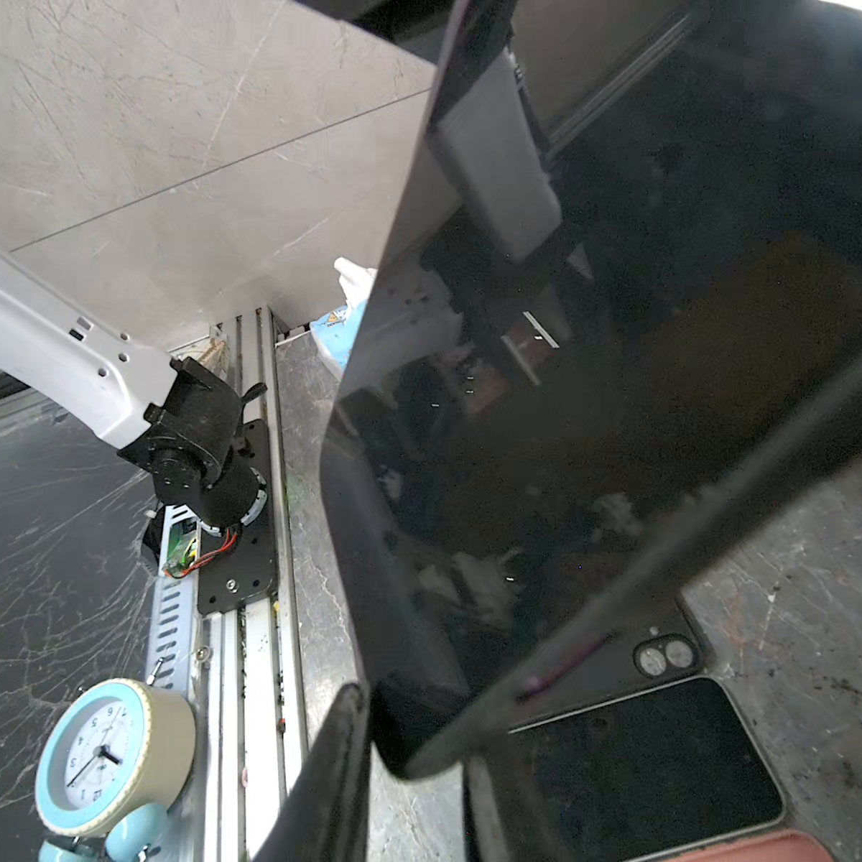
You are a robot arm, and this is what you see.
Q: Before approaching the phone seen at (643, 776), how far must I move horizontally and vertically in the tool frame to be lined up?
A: 13.0cm right and 20.8cm down
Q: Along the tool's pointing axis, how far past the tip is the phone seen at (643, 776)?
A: 10.8cm
